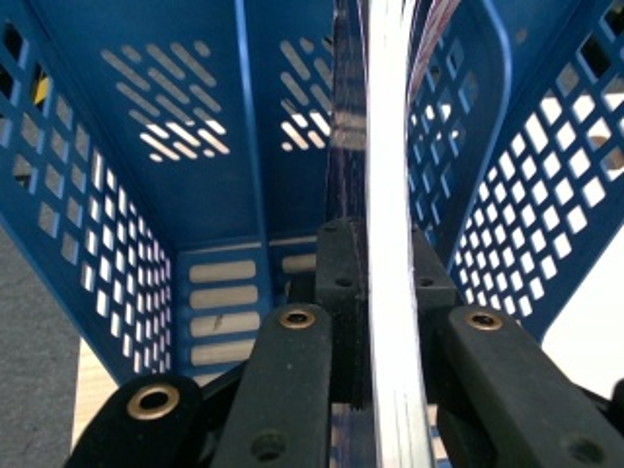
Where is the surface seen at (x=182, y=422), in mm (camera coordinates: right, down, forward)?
(-17, 25, 57)

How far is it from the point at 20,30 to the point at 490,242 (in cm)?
30.5

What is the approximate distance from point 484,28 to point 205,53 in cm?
13.0

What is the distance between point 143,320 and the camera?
0.27m

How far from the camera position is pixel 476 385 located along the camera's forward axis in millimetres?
61

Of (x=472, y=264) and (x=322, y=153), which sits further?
(x=472, y=264)

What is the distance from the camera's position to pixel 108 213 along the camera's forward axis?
0.780 ft

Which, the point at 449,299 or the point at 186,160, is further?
the point at 186,160

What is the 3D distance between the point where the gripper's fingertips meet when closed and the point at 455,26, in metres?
0.11

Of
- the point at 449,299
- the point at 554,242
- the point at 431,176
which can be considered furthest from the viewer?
the point at 554,242

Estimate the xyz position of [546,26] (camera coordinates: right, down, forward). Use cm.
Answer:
(12.1, -10.7, 21.1)

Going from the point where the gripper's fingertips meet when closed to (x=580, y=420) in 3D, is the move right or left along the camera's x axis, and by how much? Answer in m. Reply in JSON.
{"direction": "right", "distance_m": 0.018}

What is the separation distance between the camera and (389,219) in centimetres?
7.3

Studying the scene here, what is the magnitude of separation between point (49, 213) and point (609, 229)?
0.842 ft

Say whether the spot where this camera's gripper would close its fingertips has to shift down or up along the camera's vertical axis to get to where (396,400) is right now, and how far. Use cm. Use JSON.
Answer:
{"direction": "down", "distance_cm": 1.7}

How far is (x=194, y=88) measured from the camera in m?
0.23

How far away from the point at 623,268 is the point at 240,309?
373 mm

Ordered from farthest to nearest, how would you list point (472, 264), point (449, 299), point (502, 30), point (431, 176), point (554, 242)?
point (472, 264), point (554, 242), point (431, 176), point (502, 30), point (449, 299)

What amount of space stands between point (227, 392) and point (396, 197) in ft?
0.14

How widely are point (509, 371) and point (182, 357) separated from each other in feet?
1.08

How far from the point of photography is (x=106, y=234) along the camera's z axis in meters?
0.23

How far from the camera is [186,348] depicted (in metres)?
0.35

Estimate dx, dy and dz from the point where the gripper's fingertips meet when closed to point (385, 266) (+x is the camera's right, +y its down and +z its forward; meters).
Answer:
(-0.003, -0.002, -0.043)

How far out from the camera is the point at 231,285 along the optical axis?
37.9 cm

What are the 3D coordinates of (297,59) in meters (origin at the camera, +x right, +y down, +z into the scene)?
(-0.007, -0.089, 0.217)

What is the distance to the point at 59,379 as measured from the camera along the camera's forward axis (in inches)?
37.61
